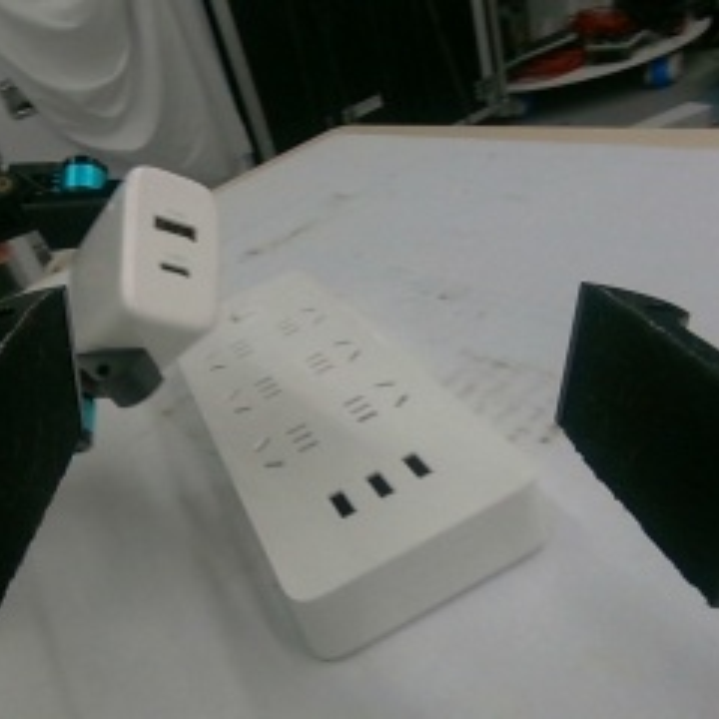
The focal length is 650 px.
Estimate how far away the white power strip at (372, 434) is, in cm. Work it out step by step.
True size ~ 8.5 cm
Endpoints: (241, 501), (450, 396)
Size in the image = sqrt((450 - 241)**2 + (501 - 396)**2) = 234 px
Distance = focal length * true size / size in the image = 650 * 8.5 / 234 = 23.6 cm
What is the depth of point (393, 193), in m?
0.514
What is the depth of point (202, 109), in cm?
180.1
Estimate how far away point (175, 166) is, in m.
1.842
